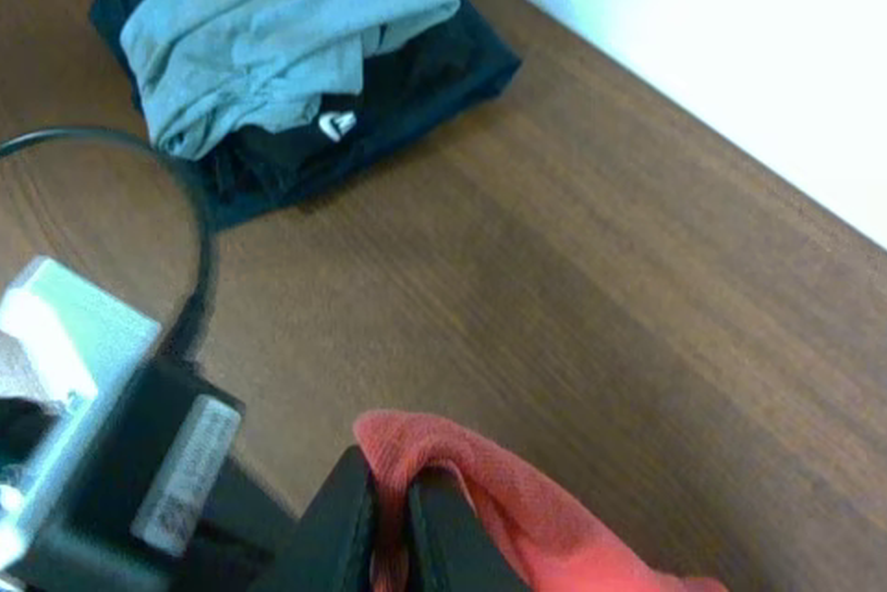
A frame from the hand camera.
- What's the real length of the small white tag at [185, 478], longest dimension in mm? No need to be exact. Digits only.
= 30
